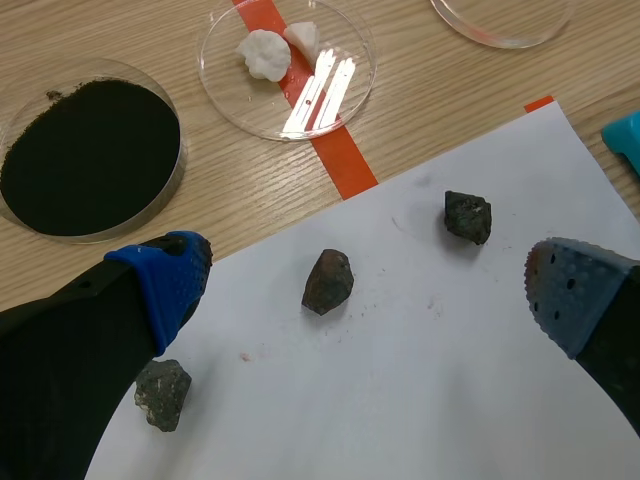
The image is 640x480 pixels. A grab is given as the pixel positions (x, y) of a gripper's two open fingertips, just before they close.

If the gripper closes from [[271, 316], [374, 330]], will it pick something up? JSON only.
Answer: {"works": false, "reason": "slips"}

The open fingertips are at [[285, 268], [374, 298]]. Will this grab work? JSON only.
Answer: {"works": true}

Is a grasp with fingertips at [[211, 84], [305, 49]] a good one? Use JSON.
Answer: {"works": false, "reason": "blocked"}

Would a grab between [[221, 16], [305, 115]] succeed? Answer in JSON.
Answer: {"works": true}

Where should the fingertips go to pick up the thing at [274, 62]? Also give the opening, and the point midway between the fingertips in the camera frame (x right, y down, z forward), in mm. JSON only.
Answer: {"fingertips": [[245, 28], [288, 101]], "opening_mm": 48, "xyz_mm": [-29, -94, 201]}

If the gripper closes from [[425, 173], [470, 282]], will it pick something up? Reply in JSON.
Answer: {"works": true}

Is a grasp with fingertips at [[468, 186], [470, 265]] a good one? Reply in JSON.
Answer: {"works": true}

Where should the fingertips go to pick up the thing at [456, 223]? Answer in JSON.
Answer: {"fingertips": [[428, 180], [492, 265]]}

